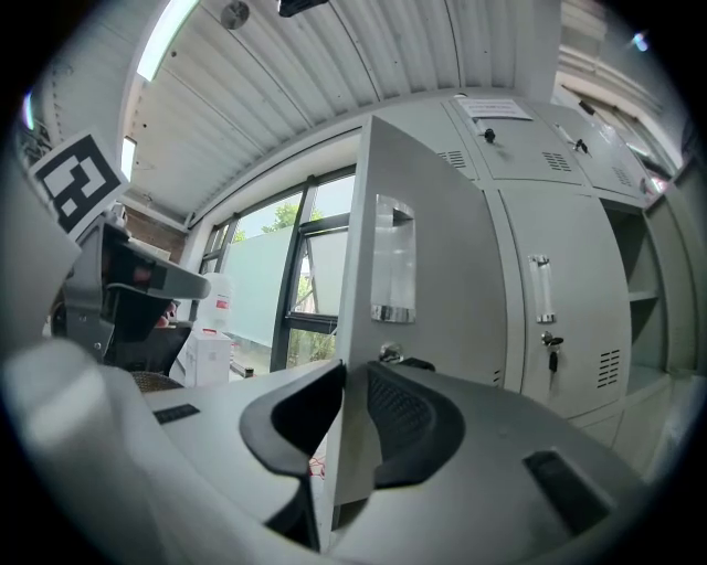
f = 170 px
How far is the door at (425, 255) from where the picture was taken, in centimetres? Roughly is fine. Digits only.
13
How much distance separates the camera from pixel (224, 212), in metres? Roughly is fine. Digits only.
2.35
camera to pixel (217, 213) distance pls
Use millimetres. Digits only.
2363
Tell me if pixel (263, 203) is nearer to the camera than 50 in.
no
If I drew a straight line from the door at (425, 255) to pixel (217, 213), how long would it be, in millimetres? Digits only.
3545
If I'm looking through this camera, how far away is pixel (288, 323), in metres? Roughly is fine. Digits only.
1.28
